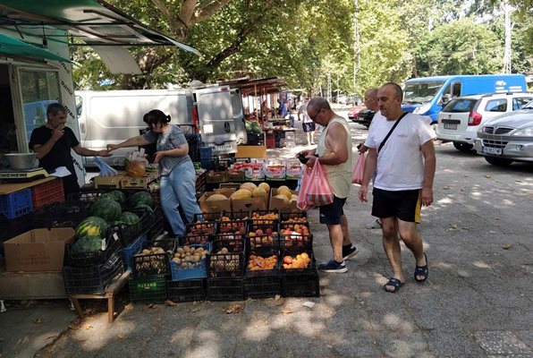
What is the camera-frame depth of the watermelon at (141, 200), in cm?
584.4
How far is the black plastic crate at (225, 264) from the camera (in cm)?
437.1
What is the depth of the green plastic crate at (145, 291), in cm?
437.9
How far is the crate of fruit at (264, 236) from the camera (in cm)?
496.5
